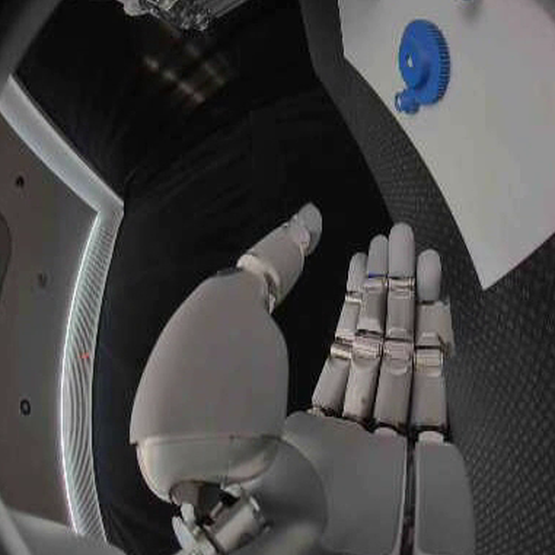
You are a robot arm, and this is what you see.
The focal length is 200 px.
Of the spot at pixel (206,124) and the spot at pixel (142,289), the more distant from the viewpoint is the spot at pixel (206,124).
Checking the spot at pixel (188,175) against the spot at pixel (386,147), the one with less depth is the spot at pixel (386,147).
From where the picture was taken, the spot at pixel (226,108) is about 4 feet away.
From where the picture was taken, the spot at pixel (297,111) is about 4 feet away.
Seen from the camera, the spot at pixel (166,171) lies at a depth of 5 feet.
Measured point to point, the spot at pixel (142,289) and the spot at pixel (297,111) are 4 feet apart.
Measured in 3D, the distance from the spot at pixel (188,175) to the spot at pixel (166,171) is 1 foot.
